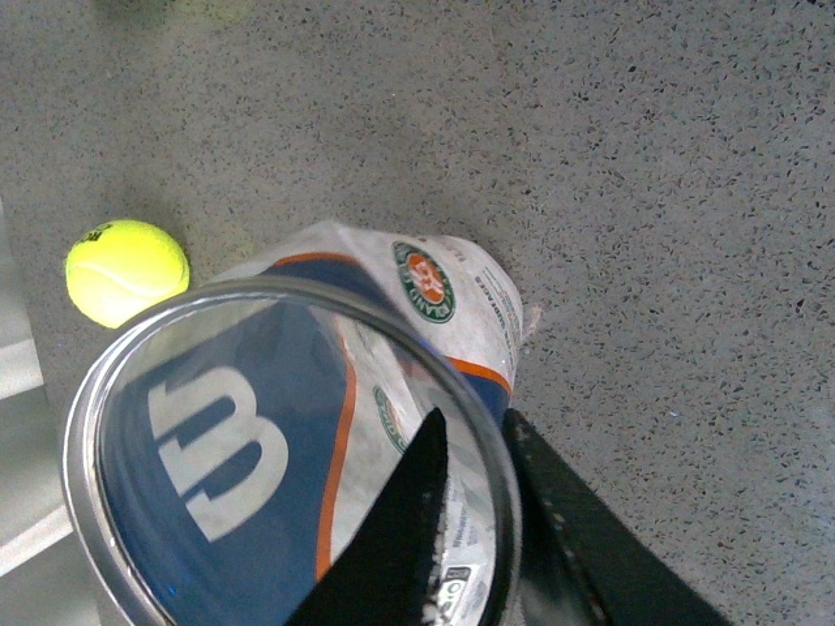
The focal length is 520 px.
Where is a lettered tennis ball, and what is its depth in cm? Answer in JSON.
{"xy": [125, 266], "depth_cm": 30.2}
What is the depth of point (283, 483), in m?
0.13
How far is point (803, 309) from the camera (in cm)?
22.9
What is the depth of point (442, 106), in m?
0.27
